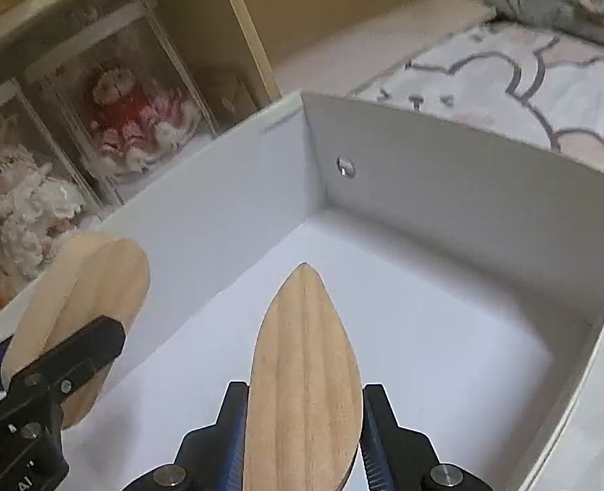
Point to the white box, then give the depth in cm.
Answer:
(495, 161), 23.5 cm

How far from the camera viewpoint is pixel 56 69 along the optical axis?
374 mm

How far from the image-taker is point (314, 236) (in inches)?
14.49

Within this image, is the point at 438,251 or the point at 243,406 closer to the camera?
the point at 243,406

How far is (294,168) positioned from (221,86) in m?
0.202

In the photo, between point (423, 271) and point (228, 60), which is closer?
point (423, 271)

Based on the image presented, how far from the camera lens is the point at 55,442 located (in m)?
0.100

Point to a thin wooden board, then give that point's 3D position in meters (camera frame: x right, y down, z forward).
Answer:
(304, 421), at (0.000, 0.045, 0.102)

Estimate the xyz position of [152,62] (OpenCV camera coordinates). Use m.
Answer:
(-0.172, -0.216, 0.439)

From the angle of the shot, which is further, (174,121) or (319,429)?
(174,121)

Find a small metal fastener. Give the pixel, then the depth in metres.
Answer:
[346, 166], 0.345 metres

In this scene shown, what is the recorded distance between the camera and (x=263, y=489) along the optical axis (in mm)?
86

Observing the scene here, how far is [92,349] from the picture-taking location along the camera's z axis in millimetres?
143

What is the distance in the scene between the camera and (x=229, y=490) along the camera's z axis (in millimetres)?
76

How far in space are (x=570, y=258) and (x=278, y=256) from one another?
0.756 feet

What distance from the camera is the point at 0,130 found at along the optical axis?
1.185ft

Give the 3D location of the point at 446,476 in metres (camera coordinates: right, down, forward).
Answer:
(0.028, 0.044, 0.070)

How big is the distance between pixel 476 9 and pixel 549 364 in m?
0.761

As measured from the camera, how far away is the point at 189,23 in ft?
1.427

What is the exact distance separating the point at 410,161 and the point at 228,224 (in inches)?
5.70
